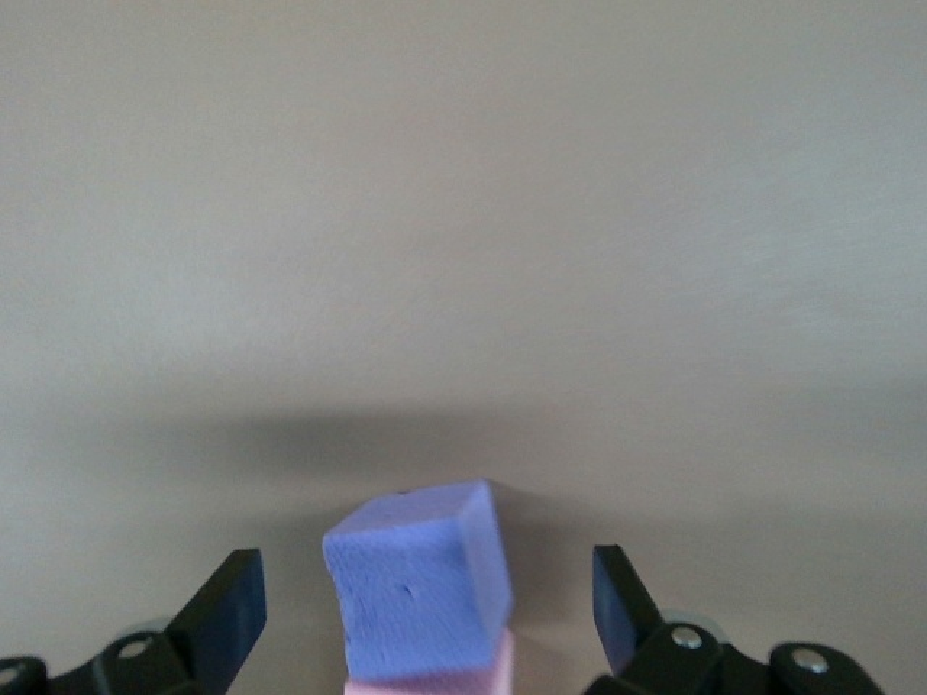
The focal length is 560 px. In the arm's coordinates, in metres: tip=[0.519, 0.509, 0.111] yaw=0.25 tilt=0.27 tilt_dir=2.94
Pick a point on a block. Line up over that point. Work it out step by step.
Block: pixel (416, 558)
Where the gripper would land: (454, 525)
Offset right in the image ~ -0.012 m
Offset up in the image ~ -0.011 m
Image right, in the arm's axes = (cos(yaw), sin(yaw)) = (cos(0.25), sin(0.25)) = (0.969, 0.247)
Image up, in the arm's axes = (-sin(yaw), cos(yaw)) = (-0.247, 0.969)
Move = offset right * image right + offset up * image up = -0.012 * (0.969, 0.247) + (-0.011) * (-0.247, 0.969) = (-0.009, -0.014) m
New position = tip + move = (0.519, 0.509) + (-0.009, -0.014) = (0.510, 0.495) m
Distance to move = sqrt((-0.009)**2 + (-0.014)**2) = 0.017 m
Lined up before the move (within 0.02 m)? 0.017 < 0.02, so yes
